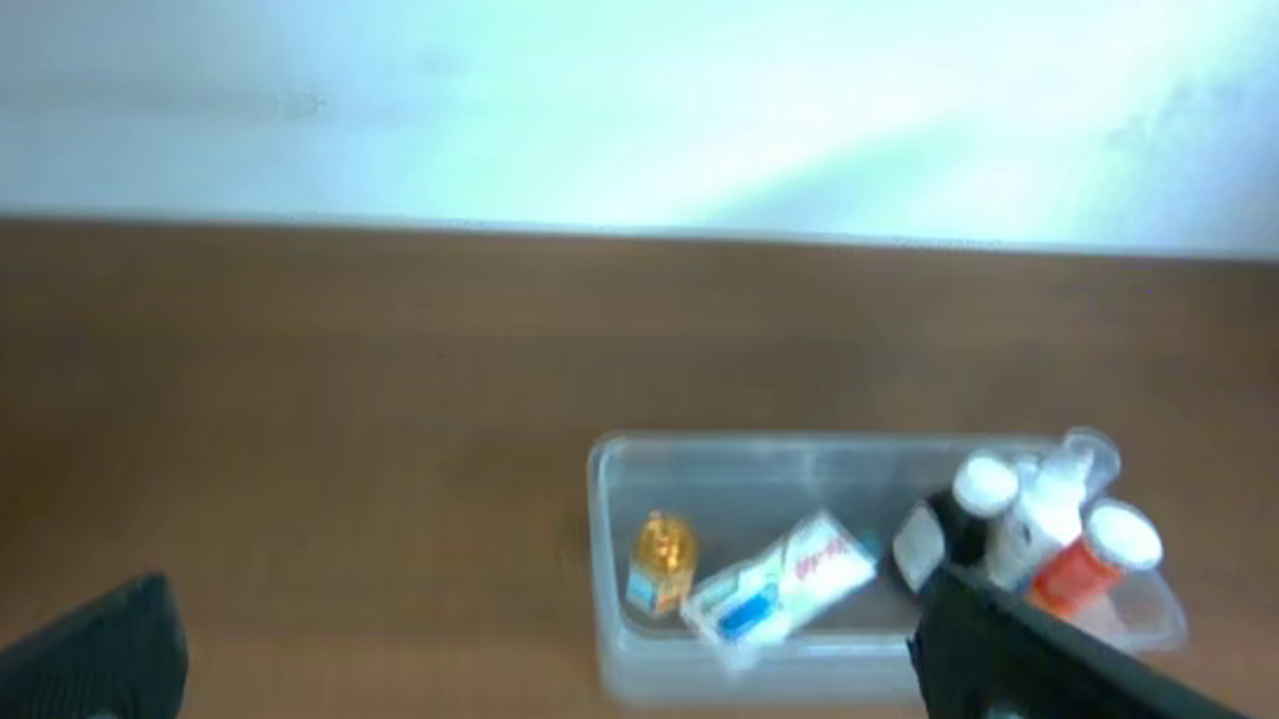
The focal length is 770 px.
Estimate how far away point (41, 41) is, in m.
0.609
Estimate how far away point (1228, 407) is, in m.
0.669
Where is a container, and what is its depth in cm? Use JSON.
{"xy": [739, 482], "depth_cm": 48.2}
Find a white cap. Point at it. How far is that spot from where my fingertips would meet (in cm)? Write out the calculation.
Where the fingertips would meet: pixel (550, 613), depth ≈ 9.5 cm
White cap: pixel (986, 485), depth ≈ 44.2 cm
Forward = object depth − fingertip depth = 44.2 − 9.5 = 34.7 cm
Right of the fingertips ≈ 25.0 cm
Down from the fingertips ≈ 4.9 cm
Distance = √(forward² + right² + down²) = √(34.7² + 25.0² + 4.9²) = 43.0 cm
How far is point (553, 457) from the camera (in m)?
0.572
